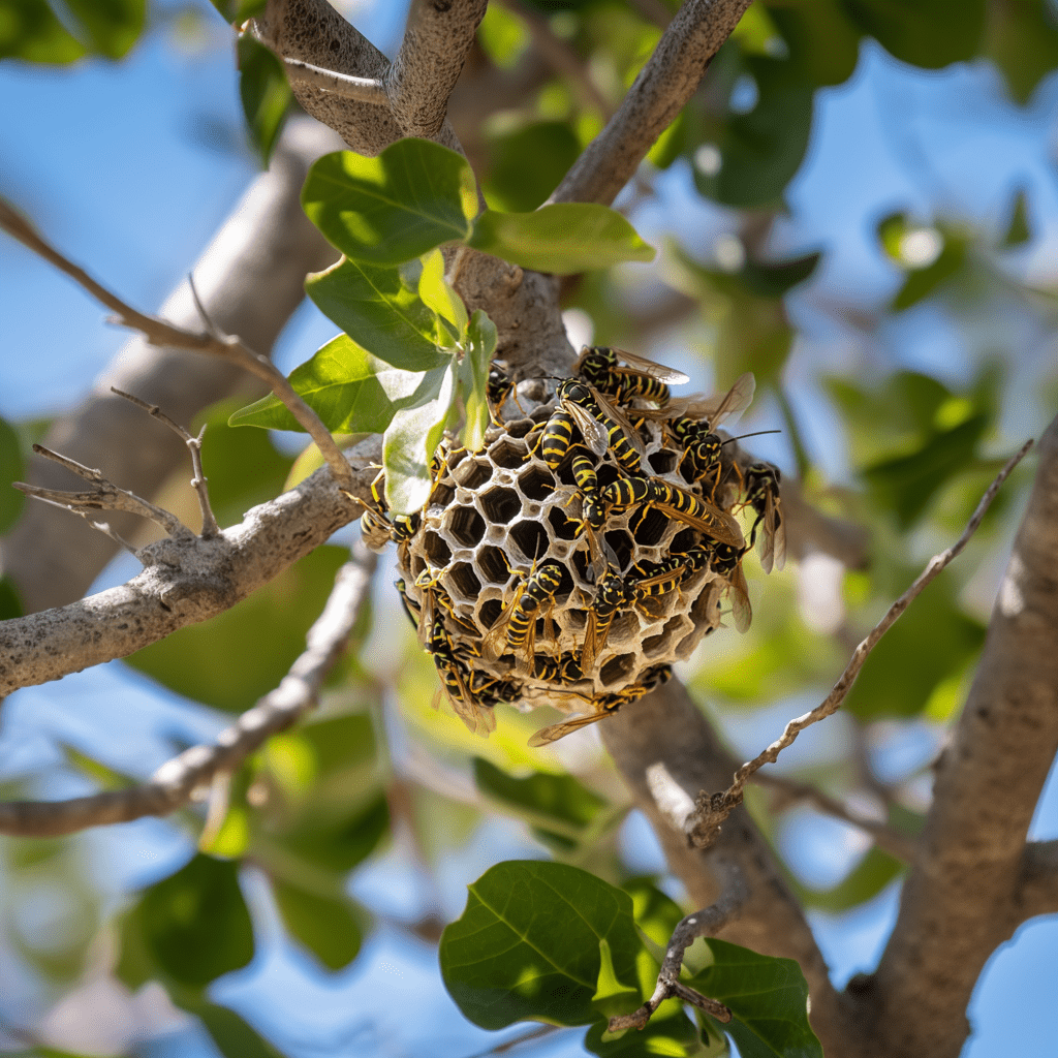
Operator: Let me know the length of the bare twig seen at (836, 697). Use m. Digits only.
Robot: 0.059
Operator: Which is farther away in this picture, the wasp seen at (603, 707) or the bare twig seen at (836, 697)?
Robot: wasp
